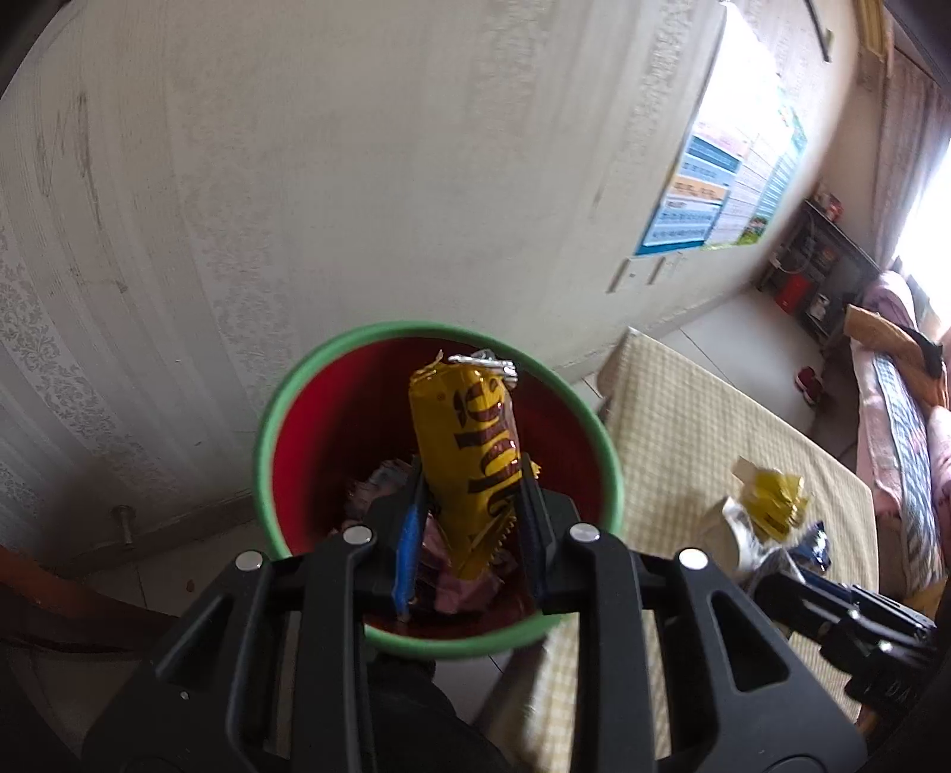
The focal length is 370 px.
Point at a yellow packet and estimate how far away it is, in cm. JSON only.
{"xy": [463, 422], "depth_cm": 9.6}
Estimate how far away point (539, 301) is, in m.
0.602
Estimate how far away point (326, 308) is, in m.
0.375
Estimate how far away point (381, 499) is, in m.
0.093
